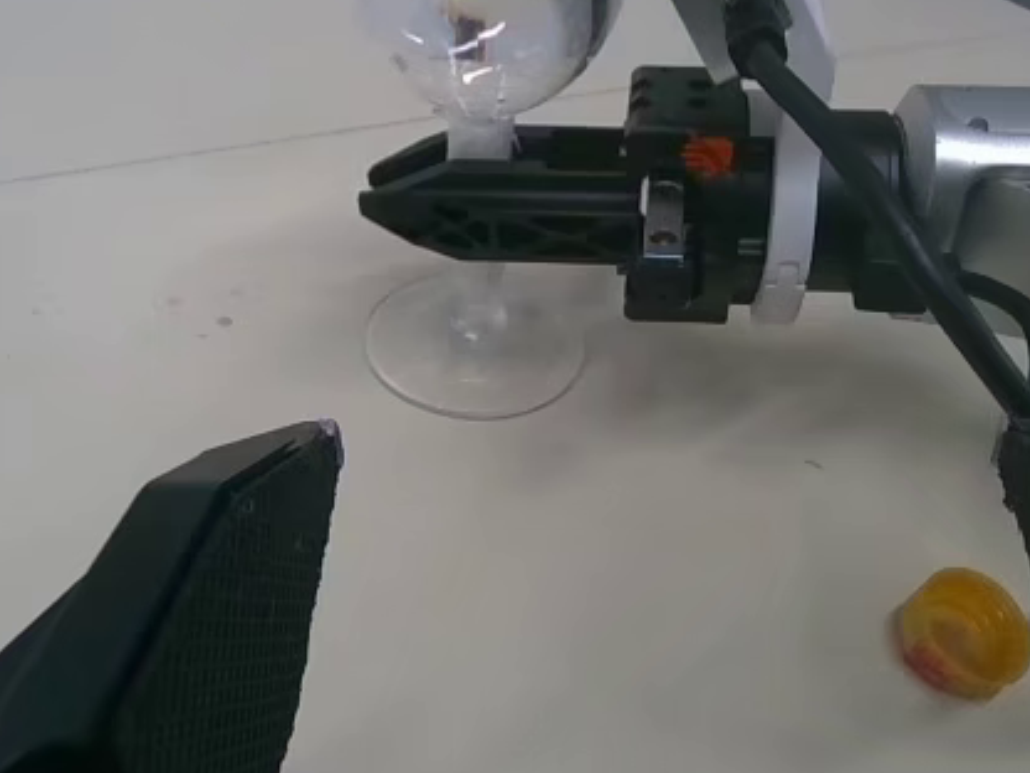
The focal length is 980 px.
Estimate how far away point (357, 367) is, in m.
0.300
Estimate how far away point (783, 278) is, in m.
0.257
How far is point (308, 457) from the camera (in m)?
0.094
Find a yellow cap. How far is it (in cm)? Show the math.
Pixel: (964, 628)
Edges: (914, 673), (1011, 600)
Apparent span = sqrt((1011 - 914)**2 + (673 - 600)**2) = 121 px
True span ~ 3.2 cm
Distance = focal length * true span / apparent span = 980 * 3.2 / 121 = 25.9 cm
